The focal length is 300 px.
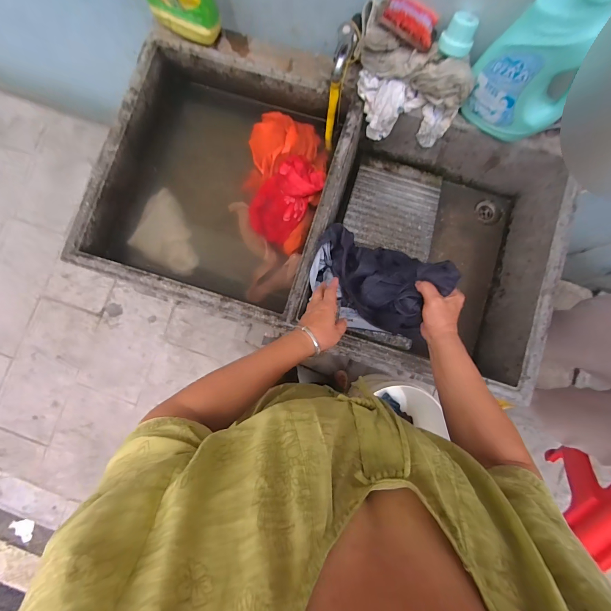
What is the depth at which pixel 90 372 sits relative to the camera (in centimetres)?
132.9

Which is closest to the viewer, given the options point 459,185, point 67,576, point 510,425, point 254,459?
point 67,576

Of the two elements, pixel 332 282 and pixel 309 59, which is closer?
pixel 332 282

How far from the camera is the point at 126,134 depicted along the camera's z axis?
2.138 ft

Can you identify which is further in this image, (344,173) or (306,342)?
(344,173)

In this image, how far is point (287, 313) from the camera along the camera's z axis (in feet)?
1.989

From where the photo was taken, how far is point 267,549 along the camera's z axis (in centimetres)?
16.8

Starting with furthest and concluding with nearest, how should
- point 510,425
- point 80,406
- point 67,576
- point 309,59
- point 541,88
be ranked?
point 80,406
point 309,59
point 541,88
point 510,425
point 67,576

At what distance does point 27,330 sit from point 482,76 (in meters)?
1.864

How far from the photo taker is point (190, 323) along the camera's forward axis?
1.369m

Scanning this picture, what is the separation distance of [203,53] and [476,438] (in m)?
0.896

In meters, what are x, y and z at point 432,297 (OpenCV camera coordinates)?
(0.201, -0.012, 0.480)

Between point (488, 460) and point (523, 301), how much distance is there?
40.7 centimetres

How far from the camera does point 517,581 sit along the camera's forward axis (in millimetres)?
191

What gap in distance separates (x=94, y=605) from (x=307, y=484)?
12.0 cm

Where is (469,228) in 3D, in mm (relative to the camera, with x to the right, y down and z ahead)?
(441, -206, 809)

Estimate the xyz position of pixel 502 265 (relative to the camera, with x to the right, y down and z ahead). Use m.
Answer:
(0.489, -0.099, 0.748)

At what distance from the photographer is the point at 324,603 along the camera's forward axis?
0.155 meters

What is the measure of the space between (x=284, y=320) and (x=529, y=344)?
48.1 cm

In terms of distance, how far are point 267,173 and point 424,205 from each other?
0.399 m

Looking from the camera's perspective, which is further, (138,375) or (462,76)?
(138,375)

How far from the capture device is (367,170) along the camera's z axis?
77.8 centimetres

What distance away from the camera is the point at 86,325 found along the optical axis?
1.384 m
